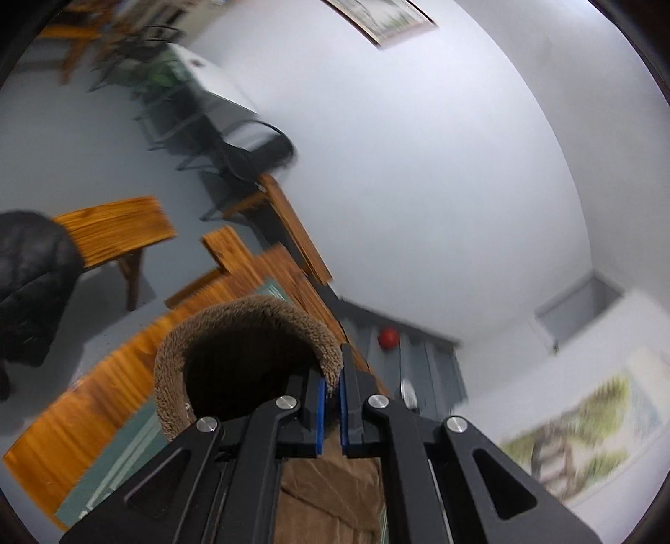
**Question:** need distance the surface at column 344, row 314 to the surface at column 368, row 331
Measure in m. Leave out the unit.
**Answer:** 0.27

**Question:** Given the surface at column 550, row 312 and the surface at column 497, row 126, return the one farther from the camera.
**Answer:** surface at column 550, row 312

**Question:** which one closer to camera, the surface at column 380, row 113 or the surface at column 344, row 314?
**Answer:** surface at column 380, row 113

